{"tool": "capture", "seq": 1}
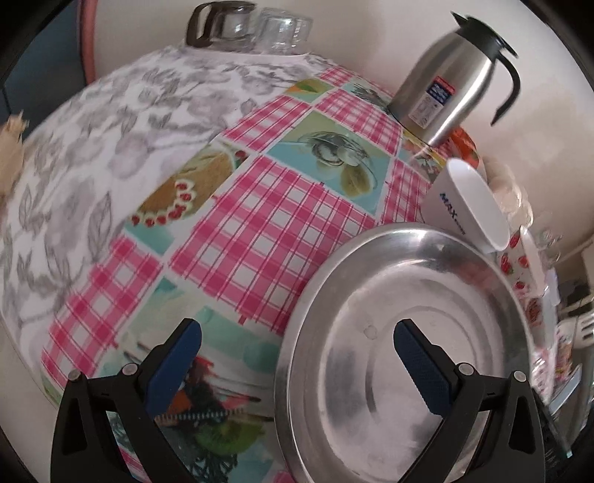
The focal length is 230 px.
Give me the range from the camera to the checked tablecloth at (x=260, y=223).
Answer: 16.2 centimetres
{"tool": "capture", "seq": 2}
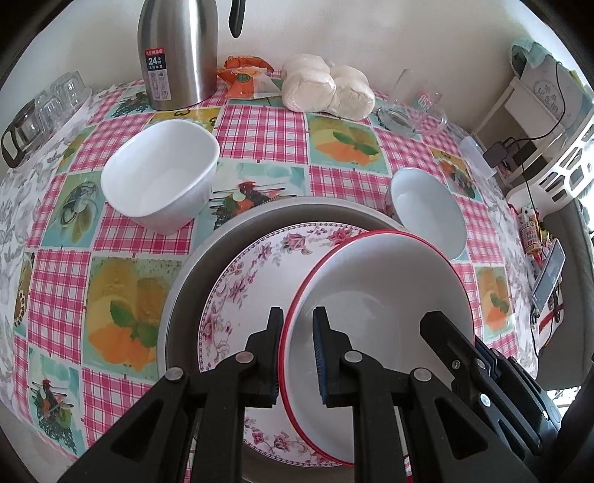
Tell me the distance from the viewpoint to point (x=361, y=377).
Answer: 6.7 centimetres
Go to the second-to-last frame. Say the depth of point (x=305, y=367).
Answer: 11.4 centimetres
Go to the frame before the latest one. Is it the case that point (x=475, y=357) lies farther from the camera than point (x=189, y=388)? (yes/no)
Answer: yes
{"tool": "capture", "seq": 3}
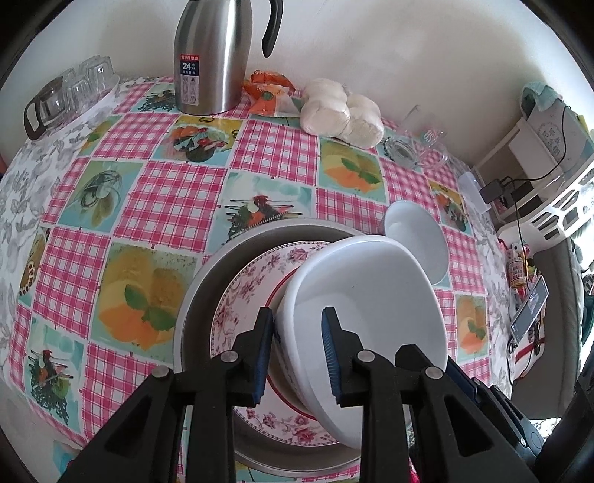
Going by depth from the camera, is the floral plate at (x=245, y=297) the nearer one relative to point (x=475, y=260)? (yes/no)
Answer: yes
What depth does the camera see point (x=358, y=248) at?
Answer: 12.2 centimetres
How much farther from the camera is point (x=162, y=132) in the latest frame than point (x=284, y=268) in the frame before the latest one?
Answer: 10.2 centimetres
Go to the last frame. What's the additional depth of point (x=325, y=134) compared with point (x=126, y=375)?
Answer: 18.9 centimetres
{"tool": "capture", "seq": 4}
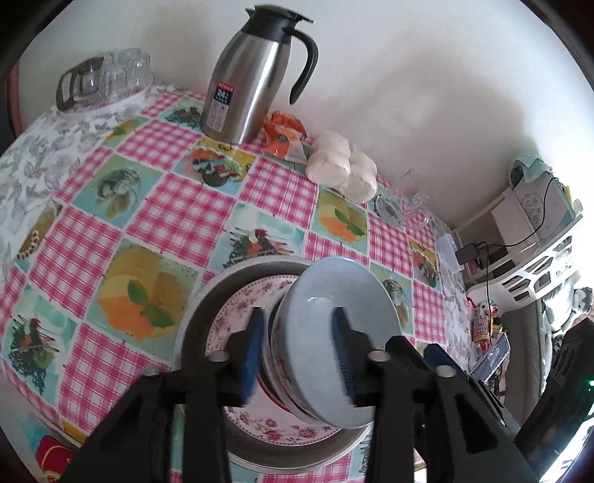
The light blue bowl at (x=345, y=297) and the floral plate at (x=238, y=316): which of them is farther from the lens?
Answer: the floral plate
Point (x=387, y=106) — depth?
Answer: 44.4 centimetres
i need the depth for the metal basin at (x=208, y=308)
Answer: 19.4 centimetres
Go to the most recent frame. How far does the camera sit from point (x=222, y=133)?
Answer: 36.6 centimetres
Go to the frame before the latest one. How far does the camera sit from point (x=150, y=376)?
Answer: 6.0 centimetres
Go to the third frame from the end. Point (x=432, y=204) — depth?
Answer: 24.1 centimetres
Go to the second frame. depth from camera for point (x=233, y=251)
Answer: 15.2 centimetres
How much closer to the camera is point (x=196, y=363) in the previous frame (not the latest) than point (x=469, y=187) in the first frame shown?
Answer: 6.9 centimetres
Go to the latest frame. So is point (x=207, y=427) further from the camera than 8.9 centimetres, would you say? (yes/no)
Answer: no
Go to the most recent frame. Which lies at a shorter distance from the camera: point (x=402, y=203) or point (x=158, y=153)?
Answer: point (x=158, y=153)
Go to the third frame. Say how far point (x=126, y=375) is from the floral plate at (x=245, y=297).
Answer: 15.8 centimetres
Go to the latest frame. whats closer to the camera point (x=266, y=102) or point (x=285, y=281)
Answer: point (x=285, y=281)
